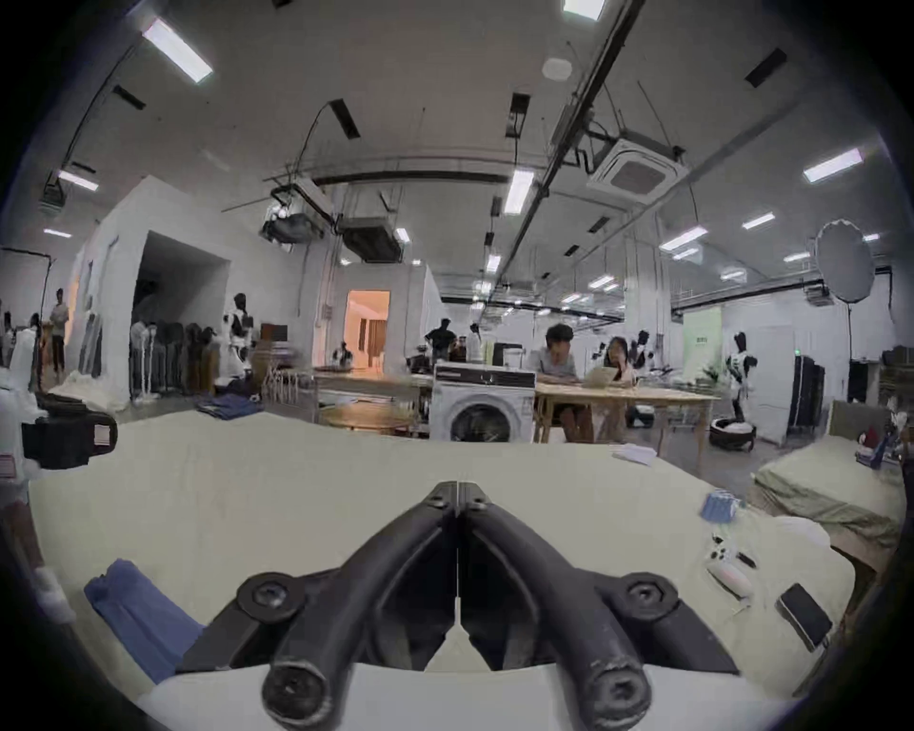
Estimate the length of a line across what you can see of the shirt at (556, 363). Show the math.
True size ≈ 44.5 cm
Endpoints: (527, 357), (575, 367)
Size in pixels = √((575 - 527)² + (367 - 357)²) = 49 px
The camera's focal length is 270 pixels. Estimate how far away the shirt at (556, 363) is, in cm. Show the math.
Depth = focal length × true size / size in pixels = 270 × 44.5 / 49 = 245.2 cm
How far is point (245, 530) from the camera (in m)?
0.315
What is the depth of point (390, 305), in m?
6.402
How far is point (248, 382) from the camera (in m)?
2.991
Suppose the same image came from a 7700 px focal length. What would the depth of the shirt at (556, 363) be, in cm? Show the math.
Depth = focal length × true size / size in pixels = 7700 × 44.5 / 49 = 6992.9 cm
